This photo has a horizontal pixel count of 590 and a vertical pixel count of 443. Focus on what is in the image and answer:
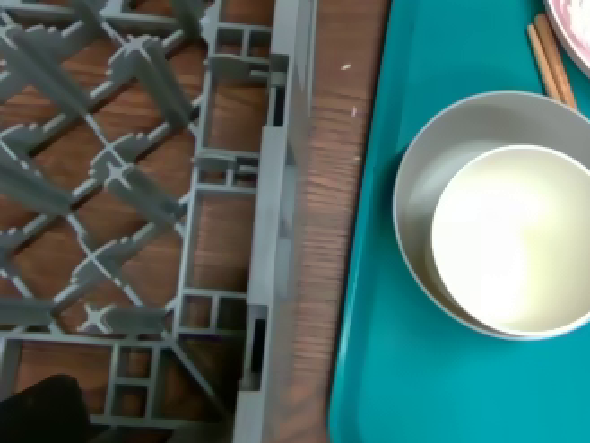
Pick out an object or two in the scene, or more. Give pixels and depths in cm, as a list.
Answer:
- dish rack [61, 147]: 32.2 cm
- grey bowl [522, 119]: 27.9 cm

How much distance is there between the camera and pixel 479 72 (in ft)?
1.069

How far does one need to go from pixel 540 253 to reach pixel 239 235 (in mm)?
154

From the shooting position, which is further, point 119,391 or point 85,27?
point 85,27

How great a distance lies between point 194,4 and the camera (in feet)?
0.961

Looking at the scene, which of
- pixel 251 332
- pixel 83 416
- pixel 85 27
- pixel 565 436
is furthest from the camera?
pixel 85 27

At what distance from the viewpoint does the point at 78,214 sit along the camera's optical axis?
1.031ft

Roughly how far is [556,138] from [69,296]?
0.252 meters

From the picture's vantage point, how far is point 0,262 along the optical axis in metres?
0.300

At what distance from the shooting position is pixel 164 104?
278 mm

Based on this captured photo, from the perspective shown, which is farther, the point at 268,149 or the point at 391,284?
the point at 391,284

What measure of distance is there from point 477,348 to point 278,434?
111 mm

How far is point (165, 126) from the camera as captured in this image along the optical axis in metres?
0.304

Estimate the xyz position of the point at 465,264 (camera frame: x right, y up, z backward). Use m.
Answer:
(0.066, -0.017, -0.221)

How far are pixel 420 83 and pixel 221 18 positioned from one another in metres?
0.116

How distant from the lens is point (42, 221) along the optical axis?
0.306 meters

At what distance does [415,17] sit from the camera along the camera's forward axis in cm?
33.2

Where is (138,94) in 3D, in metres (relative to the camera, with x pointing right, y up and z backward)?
(-0.083, 0.069, -0.327)
